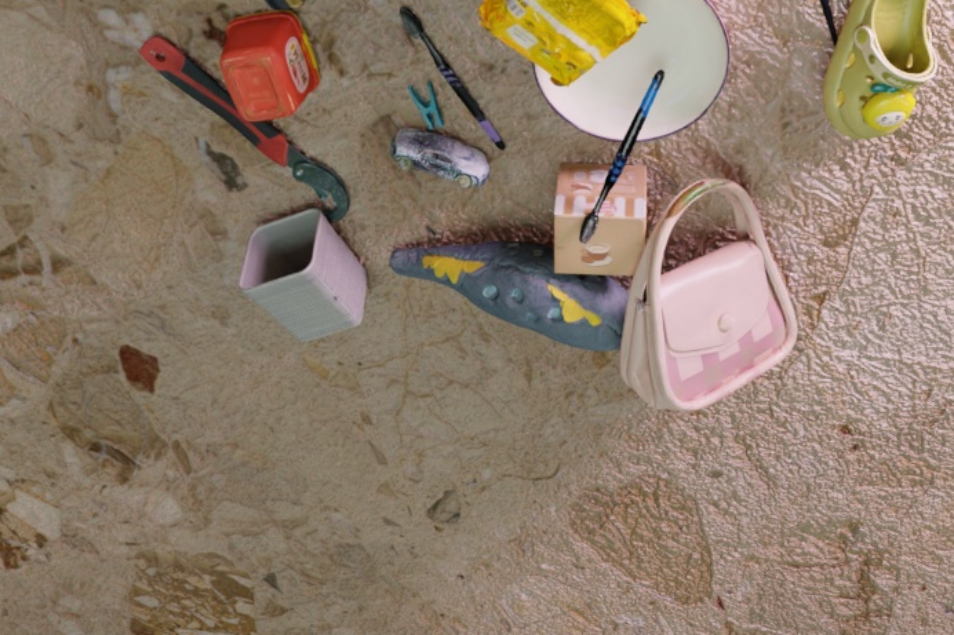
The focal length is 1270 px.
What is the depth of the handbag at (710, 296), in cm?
131.3
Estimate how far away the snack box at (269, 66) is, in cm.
122.9
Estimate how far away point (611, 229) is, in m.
1.270
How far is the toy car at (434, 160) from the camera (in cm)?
129.8
